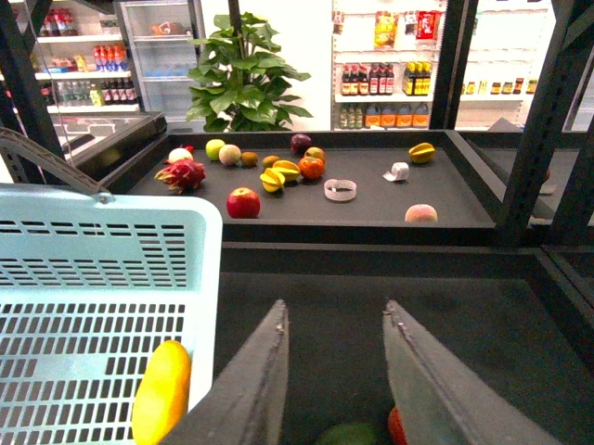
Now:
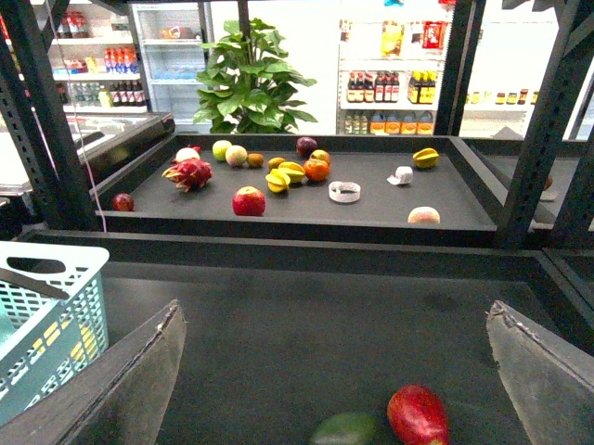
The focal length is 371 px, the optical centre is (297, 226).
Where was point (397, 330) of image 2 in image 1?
hidden
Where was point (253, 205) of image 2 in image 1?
[248, 206]
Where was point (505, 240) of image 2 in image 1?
[504, 238]
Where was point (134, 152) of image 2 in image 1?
[125, 154]
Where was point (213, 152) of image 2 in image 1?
[206, 151]
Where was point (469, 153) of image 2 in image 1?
[465, 147]
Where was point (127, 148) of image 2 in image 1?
[119, 150]
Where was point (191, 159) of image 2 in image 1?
[184, 160]
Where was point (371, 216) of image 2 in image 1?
[368, 215]
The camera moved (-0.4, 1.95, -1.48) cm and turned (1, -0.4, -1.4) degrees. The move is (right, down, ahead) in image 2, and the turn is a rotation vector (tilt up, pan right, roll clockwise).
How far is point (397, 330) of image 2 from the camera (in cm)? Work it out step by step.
Match in image 1: hidden, so can't triangulate
Depth ≈ 68.2 cm
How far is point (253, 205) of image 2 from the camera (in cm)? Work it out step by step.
Match in image 1: (248, 206)
Lens distortion: small
Corrected for the turn = (248, 206) rotated by (-1, 0.4, 1.4) degrees = (251, 211)
Disparity in y = 211 − 205 = 6 px, too small to triangulate
Depth ≈ 104.0 cm
